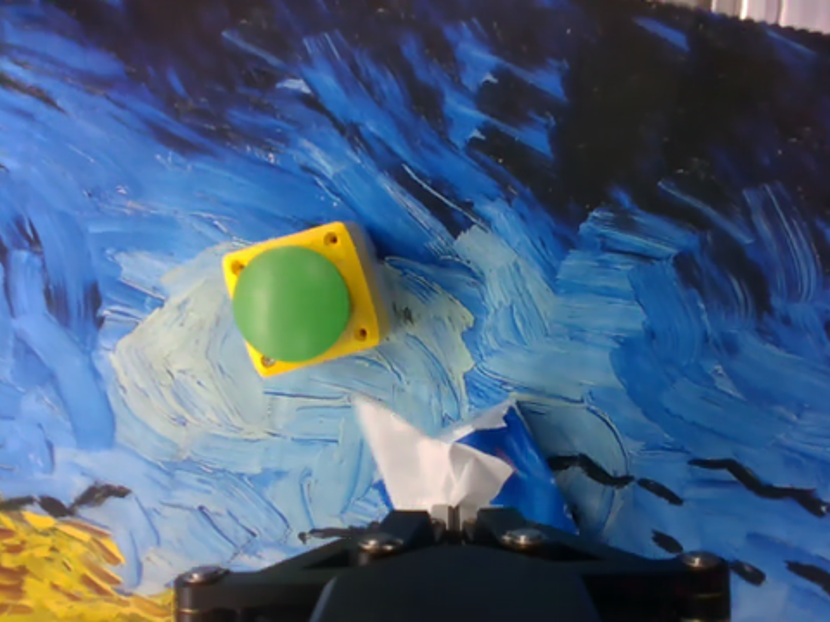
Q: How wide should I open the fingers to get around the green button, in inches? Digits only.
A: 2.3
